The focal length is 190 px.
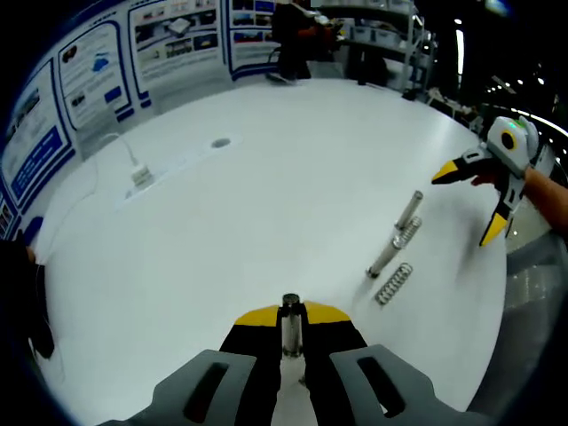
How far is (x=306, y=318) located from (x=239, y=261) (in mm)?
113

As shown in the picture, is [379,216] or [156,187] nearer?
[379,216]

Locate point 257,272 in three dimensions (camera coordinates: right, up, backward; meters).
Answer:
(-0.027, -0.053, -0.176)

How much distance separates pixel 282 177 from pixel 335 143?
15.6 centimetres

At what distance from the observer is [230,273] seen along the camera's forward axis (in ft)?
0.568

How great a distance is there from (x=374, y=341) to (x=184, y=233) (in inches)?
9.20

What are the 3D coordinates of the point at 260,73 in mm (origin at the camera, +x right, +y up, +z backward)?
(-299, 1684, -1717)

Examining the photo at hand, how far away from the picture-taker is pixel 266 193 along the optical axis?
24.6 centimetres

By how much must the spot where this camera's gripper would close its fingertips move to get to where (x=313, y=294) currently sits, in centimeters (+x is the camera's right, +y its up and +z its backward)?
(2.2, -1.2, -4.6)

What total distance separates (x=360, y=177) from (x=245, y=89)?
799 mm

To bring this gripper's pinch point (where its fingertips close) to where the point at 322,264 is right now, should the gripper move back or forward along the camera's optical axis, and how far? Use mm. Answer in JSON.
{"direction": "forward", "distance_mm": 66}

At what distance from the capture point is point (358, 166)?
29.2cm

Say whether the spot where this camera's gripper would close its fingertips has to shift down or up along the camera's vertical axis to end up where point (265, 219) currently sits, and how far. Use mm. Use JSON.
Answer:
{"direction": "up", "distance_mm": 56}

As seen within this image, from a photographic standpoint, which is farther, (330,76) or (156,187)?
(330,76)

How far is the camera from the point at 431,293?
14.9 cm

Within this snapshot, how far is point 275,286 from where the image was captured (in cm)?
16.6

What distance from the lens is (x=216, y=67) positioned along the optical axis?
2.245 ft

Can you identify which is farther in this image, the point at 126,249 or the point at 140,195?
the point at 140,195

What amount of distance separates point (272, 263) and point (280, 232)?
1.52 inches

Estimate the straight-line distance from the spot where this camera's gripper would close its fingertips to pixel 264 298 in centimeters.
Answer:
5.1

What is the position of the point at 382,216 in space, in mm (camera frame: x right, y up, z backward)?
(126, 2, -222)

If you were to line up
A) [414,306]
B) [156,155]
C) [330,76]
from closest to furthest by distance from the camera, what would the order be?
[414,306], [156,155], [330,76]

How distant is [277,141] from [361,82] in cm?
117.6

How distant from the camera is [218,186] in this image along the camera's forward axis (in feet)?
0.844

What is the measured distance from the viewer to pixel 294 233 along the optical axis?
0.673 feet

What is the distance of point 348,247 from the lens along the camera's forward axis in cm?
19.3

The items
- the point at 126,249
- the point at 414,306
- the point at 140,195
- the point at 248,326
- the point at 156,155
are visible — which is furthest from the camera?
the point at 156,155
